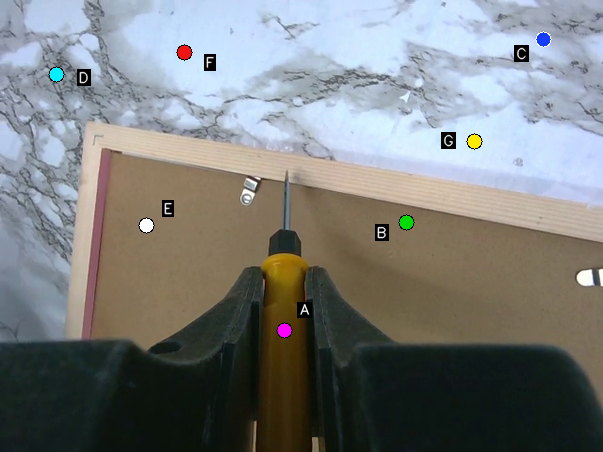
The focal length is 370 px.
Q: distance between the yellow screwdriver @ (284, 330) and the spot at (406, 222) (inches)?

4.1 in.

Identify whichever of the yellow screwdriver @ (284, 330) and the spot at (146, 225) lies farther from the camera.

The spot at (146, 225).

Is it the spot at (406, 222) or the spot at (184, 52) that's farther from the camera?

The spot at (184, 52).

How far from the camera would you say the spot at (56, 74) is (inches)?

10.2 in.

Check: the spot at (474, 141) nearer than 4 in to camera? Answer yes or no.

No.

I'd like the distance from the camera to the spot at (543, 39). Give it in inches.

6.9 in.

